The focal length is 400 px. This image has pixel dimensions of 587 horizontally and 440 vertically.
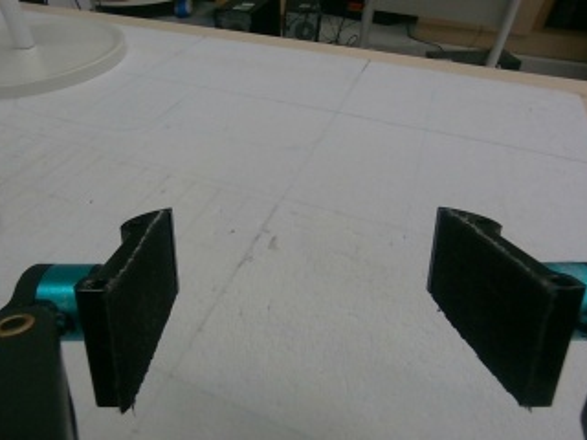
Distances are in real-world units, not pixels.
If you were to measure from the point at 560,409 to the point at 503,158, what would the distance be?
184mm

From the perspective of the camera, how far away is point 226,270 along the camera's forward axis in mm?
206

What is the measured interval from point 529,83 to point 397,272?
0.313 m

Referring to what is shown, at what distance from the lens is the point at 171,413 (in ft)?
0.495

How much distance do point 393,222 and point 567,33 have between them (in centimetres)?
254.3

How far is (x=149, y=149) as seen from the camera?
0.940 ft

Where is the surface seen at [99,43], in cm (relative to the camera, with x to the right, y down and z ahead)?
(-21.2, -19.4, 41.8)

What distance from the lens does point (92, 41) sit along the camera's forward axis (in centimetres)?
42.1

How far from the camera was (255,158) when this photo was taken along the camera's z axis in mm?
283

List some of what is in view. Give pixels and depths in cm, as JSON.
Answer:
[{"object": "bare white mat", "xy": [351, 184], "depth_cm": 26.6}]

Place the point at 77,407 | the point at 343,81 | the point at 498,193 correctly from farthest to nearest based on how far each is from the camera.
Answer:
the point at 343,81
the point at 498,193
the point at 77,407

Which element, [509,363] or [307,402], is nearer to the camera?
[509,363]

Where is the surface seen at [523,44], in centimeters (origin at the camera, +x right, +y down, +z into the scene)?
(122.9, -94.1, 222.6)

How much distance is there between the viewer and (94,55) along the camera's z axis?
15.27 inches

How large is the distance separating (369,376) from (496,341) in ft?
0.304

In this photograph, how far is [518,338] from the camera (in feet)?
0.258

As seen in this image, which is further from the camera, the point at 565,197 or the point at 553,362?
the point at 565,197

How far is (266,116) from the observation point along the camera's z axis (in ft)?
1.081
